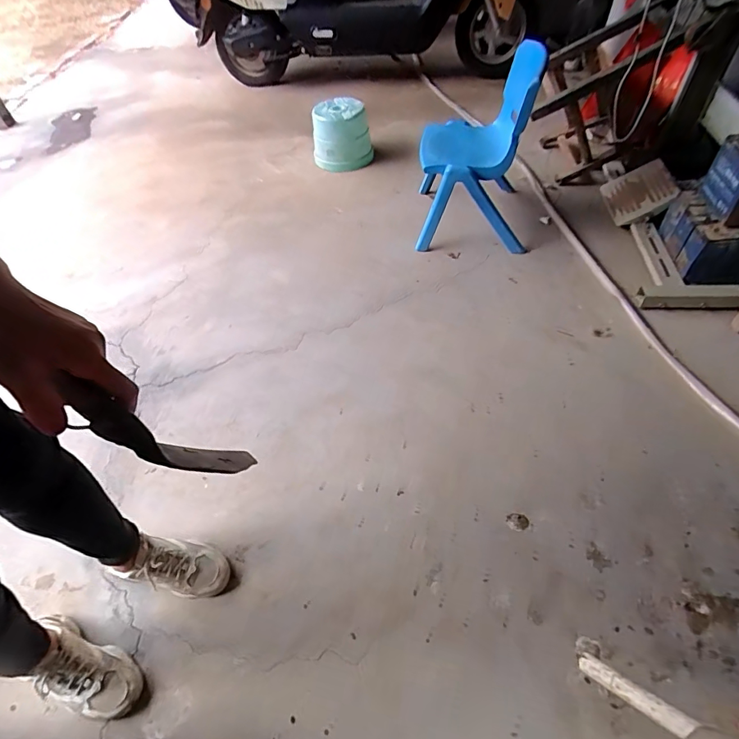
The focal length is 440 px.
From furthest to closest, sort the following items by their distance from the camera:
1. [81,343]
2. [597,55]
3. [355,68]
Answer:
[355,68], [597,55], [81,343]

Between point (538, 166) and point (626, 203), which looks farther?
point (538, 166)

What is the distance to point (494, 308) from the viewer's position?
1.353 meters

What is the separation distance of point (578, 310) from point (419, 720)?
3.615ft

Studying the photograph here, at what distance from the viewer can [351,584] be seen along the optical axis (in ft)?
2.938

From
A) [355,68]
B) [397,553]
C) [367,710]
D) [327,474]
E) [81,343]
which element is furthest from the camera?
[355,68]

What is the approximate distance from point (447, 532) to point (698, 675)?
1.570 feet

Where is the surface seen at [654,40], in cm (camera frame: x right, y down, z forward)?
(83.6, -96.4, 130.2)

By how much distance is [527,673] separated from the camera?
786 mm

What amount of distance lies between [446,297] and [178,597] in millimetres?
1043

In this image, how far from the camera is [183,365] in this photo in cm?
128.5

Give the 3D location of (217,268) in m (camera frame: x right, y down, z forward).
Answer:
(-0.542, -0.361, 1.583)

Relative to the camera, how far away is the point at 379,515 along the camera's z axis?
96.9 centimetres

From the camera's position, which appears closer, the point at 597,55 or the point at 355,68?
the point at 597,55

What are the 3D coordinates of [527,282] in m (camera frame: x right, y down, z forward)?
(0.502, -0.276, 1.414)

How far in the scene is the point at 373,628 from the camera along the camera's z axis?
33.20 inches

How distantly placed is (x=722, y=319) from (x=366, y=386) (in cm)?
102.8

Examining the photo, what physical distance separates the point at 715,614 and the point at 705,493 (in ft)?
0.833

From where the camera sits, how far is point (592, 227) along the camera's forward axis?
1.655 meters

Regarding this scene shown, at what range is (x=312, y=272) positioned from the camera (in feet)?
4.869

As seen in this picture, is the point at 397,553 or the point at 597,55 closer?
the point at 397,553

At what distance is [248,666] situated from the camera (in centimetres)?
81.5

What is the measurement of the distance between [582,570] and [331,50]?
2.575 meters
